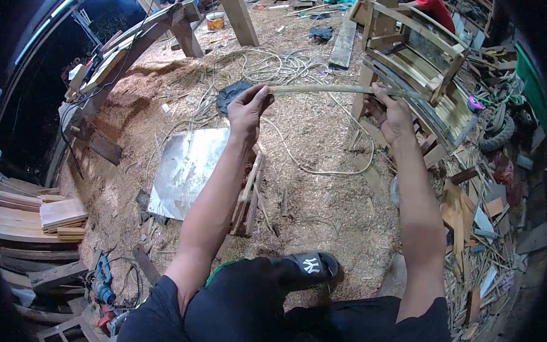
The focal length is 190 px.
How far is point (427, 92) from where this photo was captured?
1.226 feet

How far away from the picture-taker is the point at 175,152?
603 mm

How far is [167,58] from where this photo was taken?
145.4 centimetres

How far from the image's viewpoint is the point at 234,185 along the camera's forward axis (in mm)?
368

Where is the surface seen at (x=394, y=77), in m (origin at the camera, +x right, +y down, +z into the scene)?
(0.367, -0.288, 0.429)

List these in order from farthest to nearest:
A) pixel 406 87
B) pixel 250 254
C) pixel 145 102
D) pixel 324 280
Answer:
1. pixel 145 102
2. pixel 250 254
3. pixel 324 280
4. pixel 406 87

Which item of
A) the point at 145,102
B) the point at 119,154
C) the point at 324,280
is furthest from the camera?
the point at 145,102

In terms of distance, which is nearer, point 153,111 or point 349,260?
point 349,260

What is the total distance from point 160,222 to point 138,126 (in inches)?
26.57

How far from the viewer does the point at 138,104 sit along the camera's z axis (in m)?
0.999

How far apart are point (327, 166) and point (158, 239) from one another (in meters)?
0.820

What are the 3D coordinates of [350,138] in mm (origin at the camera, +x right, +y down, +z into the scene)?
(325, -138, 742)

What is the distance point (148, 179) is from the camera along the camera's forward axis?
842 millimetres

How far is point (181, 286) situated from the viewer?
0.193m

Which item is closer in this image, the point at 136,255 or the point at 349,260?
the point at 349,260

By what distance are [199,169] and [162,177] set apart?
165 millimetres

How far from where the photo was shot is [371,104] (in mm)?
346

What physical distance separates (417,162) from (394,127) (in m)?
0.079

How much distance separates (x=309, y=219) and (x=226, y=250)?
1.099 ft

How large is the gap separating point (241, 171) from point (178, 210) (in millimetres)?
289

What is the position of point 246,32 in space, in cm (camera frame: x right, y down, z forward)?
(-16.8, -85.9, 91.7)

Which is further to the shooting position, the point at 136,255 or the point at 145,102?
the point at 145,102

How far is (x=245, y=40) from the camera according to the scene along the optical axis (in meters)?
0.975
